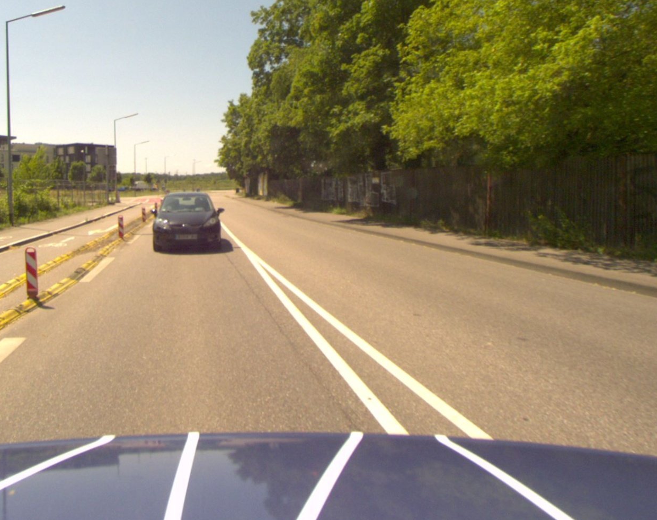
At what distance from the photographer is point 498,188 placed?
50.2 feet

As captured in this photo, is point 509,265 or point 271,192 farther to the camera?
point 271,192

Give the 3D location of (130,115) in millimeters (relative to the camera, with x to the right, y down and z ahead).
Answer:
(-19189, -13915, 42944)

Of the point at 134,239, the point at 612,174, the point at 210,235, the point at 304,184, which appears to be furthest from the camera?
the point at 304,184

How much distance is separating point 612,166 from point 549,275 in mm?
3497

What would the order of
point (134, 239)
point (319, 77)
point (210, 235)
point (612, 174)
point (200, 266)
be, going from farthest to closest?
point (319, 77) → point (134, 239) → point (612, 174) → point (210, 235) → point (200, 266)

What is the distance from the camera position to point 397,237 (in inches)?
622

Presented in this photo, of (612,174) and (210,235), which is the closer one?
(210,235)

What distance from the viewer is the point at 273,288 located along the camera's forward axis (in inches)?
318

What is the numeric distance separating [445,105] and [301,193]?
76.3 ft

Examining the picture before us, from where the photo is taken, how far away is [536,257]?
40.5ft

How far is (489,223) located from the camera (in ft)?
52.0

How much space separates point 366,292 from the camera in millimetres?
8293

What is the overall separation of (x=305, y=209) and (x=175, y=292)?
22.3 m

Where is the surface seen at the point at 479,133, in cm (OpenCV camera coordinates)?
(315, -285, 1169)

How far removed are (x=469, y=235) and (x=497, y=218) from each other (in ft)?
3.18

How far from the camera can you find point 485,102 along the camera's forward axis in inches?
442

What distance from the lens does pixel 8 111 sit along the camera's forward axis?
16054mm

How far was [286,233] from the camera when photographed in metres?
17.5

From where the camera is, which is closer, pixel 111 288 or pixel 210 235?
pixel 111 288

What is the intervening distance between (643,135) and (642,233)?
2.27 meters

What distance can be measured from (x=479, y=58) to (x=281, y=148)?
16.7 metres

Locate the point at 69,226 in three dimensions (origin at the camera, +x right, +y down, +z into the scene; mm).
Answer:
(-11200, -1288, 18948)
